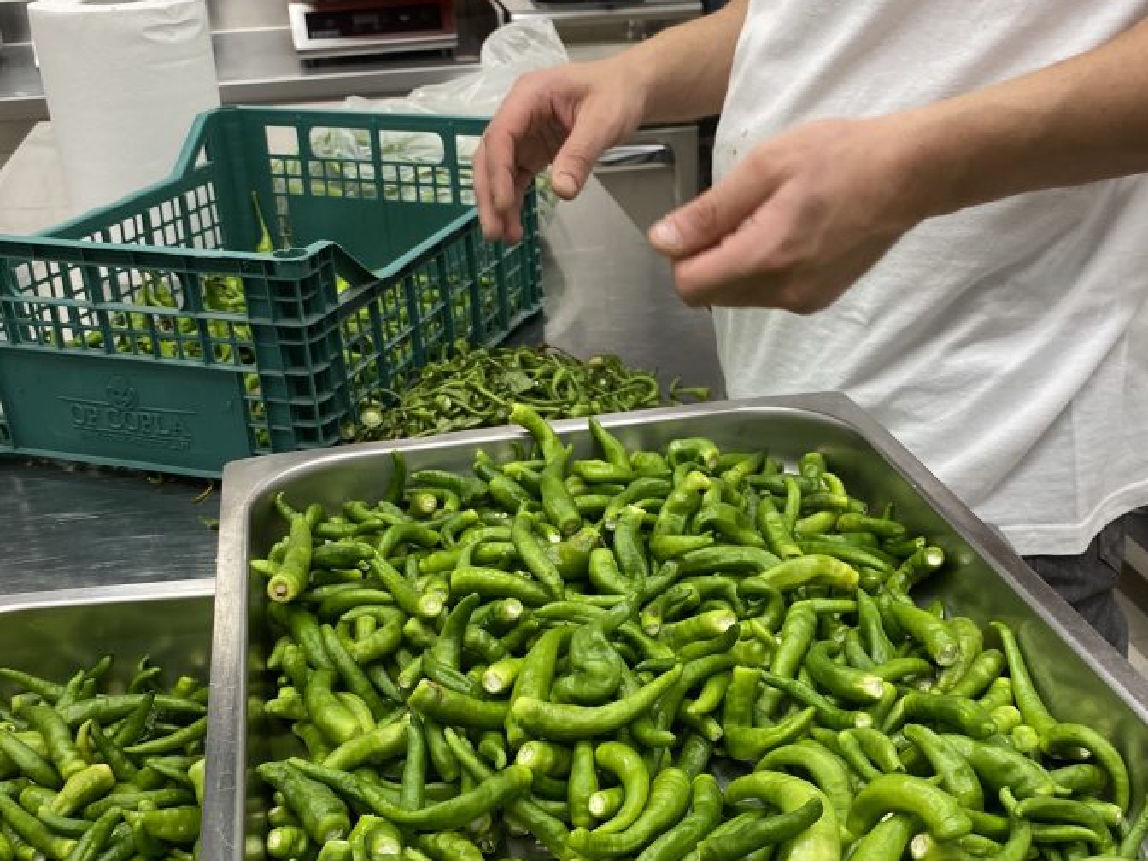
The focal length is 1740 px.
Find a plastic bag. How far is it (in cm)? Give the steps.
Location: (460, 99)
Opposite edges: (320, 151), (562, 48)
Size in the image = sqrt((562 - 320)^2 + (151 - 48)^2) = 263 px
Physical size: about 30.5 cm
Distance = focal length * physical size / size in the image = 1740 * 30.5 / 263 = 201.8 cm
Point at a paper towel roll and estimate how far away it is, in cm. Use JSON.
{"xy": [122, 84], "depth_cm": 172.8}
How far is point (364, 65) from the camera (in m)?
2.409
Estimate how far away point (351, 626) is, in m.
1.281
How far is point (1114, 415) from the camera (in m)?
1.384
